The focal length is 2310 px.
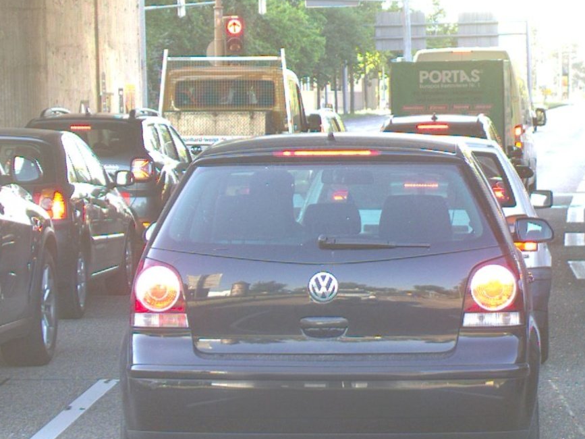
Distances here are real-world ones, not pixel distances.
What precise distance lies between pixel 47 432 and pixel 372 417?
325cm

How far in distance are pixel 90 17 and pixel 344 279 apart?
93.5ft

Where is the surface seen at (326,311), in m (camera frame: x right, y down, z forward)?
(0.13, 0.34, 8.47)

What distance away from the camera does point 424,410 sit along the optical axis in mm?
8395

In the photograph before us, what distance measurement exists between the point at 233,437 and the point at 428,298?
0.87m

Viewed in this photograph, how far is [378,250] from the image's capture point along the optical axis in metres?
8.48

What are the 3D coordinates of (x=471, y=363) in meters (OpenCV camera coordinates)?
(0.65, 0.52, 8.43)

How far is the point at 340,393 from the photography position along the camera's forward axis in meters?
8.45

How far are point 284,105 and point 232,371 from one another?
2438 centimetres

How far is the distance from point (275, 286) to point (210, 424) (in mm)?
556

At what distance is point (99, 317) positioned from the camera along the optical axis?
58.2ft

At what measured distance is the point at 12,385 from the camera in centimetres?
1338

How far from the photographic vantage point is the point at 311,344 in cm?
848

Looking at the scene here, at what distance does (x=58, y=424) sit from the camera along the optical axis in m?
11.5

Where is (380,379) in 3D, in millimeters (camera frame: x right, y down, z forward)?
(321, 578, 8438)

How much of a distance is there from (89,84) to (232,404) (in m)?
28.4

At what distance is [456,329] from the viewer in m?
8.52

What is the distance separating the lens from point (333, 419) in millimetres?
8258
